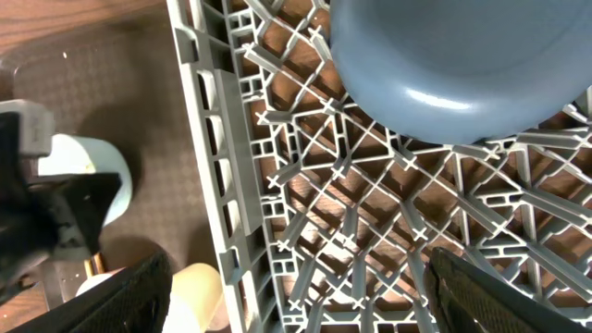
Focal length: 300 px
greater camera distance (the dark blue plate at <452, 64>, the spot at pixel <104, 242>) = The spot at pixel <104, 242>.
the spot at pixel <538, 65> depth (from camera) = 17.5 cm.
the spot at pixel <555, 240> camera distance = 28.0 cm.
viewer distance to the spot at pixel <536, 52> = 17.4 cm.
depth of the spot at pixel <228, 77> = 29.6 cm.
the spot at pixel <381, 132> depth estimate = 29.2 cm.
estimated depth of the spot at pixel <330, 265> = 33.5 cm.
